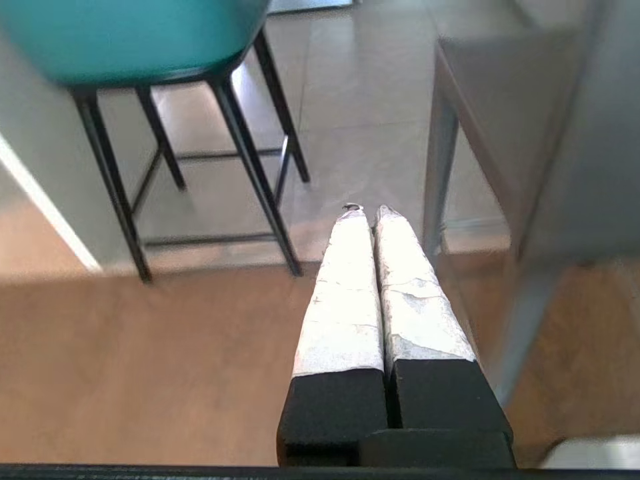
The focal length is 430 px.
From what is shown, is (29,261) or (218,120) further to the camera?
(218,120)

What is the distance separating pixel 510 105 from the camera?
1.664 feet

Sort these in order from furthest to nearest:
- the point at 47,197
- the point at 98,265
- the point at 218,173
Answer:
the point at 218,173 → the point at 98,265 → the point at 47,197

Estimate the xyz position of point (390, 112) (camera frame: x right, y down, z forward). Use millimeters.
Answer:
(255, -463, 1570)

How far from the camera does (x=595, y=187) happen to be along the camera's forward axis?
31.6 centimetres

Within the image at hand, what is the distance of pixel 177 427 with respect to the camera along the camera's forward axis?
88.0 cm

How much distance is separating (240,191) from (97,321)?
0.54 m

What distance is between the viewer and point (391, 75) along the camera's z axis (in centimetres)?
175.3

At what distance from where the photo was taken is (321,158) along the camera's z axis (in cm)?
143.7

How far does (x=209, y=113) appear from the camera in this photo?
1.72 m

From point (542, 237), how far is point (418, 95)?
1.39m

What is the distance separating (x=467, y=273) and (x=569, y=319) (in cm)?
23.8

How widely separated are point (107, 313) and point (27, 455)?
0.34 meters

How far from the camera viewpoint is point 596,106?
270mm

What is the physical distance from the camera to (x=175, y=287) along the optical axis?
1.13 metres

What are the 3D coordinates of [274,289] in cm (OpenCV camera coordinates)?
(-11.3, 12.3, 108.6)

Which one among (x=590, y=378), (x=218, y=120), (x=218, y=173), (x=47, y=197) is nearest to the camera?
(x=590, y=378)

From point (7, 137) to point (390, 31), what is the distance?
168.4 centimetres

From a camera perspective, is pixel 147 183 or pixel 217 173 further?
pixel 217 173

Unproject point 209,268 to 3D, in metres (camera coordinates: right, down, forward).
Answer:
(-0.293, 0.075, 1.157)

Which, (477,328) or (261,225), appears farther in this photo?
(261,225)

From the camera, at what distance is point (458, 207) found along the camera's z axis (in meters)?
1.20

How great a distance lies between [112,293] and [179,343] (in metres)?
0.27
